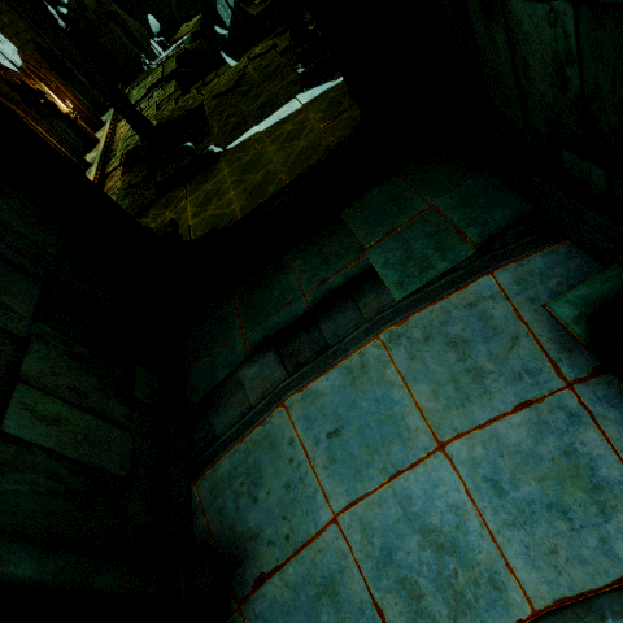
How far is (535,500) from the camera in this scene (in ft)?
8.02

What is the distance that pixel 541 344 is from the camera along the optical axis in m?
2.87

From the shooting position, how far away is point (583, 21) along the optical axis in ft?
6.80

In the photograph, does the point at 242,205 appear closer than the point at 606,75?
No

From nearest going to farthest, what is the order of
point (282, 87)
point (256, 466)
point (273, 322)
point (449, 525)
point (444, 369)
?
1. point (449, 525)
2. point (444, 369)
3. point (256, 466)
4. point (273, 322)
5. point (282, 87)

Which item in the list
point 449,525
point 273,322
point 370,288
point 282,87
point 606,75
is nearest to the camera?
point 606,75

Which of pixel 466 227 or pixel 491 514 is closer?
pixel 491 514

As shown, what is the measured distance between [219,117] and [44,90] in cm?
1094

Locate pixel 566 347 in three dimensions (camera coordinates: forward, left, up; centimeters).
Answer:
(278, -168, -22)

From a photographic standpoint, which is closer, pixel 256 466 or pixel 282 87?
pixel 256 466

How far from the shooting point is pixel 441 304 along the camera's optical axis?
11.3 feet

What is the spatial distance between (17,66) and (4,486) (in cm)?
2220

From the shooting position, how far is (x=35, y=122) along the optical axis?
1658cm

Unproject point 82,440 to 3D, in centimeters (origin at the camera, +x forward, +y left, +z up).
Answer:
(323, 175, -97)

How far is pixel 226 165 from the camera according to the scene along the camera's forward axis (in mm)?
9174

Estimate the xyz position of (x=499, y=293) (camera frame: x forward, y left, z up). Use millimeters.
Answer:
(3229, -1451, 147)

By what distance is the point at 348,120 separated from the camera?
299 inches

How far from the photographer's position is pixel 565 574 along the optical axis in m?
2.22

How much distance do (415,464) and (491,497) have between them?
1.61ft

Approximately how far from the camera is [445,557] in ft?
8.28

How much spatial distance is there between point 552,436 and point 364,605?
1505mm

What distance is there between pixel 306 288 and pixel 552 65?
2791 mm

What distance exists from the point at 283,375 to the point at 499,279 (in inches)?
80.0
